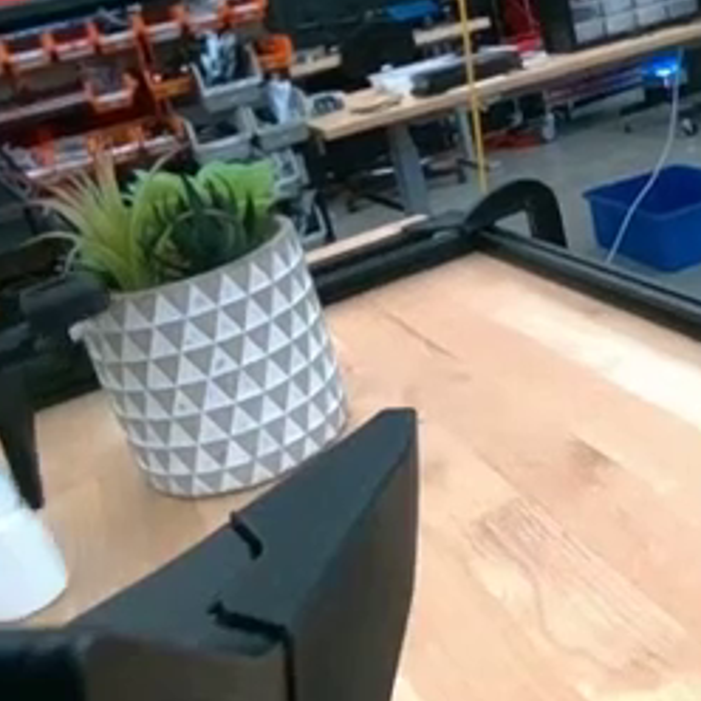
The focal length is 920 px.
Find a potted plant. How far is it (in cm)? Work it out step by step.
Location: (210, 349)
Edge pixels: (89, 348), (308, 280)
Size in pixels = sqrt((308 - 89)**2 + (348 - 280)**2) = 229 px
True size ~ 11.9 cm
Depth = focal length * true size / size in pixels = 920 * 11.9 / 229 = 47.8 cm
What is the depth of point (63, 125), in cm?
207.0
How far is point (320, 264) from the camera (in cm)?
79.6
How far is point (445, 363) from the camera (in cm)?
59.8
